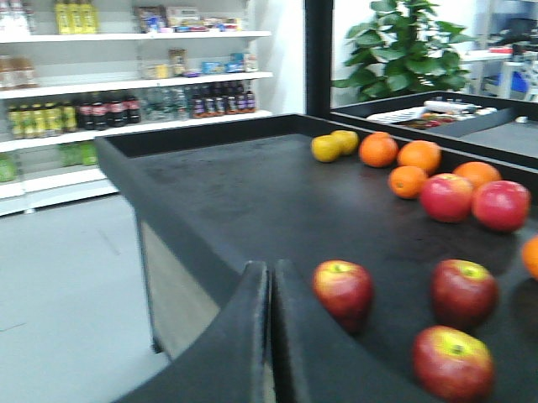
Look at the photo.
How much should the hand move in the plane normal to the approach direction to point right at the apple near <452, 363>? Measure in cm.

right 16.8, down 20.9

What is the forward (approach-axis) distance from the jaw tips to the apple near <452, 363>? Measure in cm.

19.0

